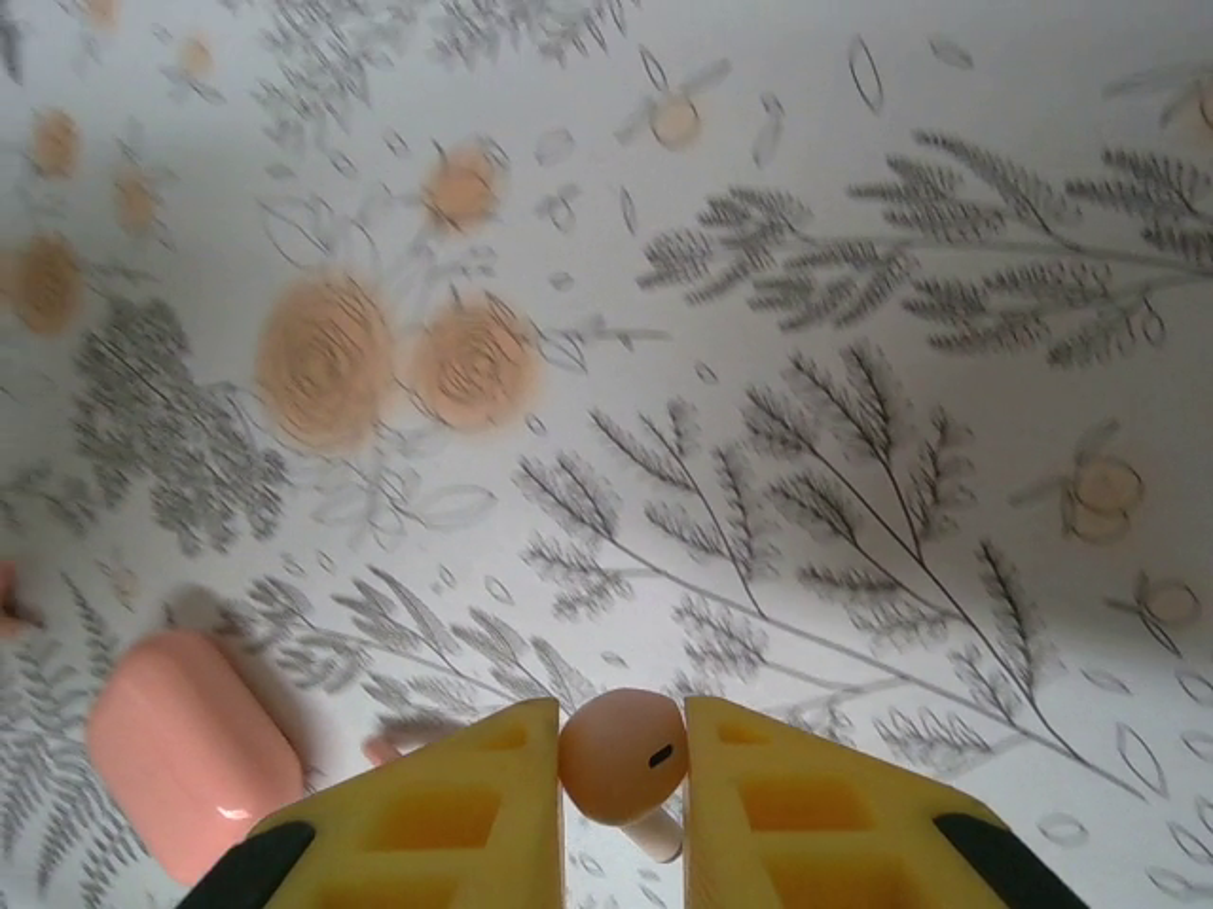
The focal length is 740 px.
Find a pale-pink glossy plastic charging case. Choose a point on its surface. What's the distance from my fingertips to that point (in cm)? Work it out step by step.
Where the fingertips would meet: at (621, 735), depth ≈ 9.3 cm
Pale-pink glossy plastic charging case: at (192, 756), depth ≈ 16.8 cm
Ahead = object depth - fingertip depth = 16.8 - 9.3 = 7.5 cm
Right of the fingertips ≈ -9.8 cm
Down from the fingertips ≈ 3.4 cm
Distance = √(ahead² + right² + down²) = √(7.5² + (-9.8)² + 3.4²) = 12.8 cm
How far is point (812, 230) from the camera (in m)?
0.133
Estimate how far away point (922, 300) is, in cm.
12.7
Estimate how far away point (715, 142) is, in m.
0.139
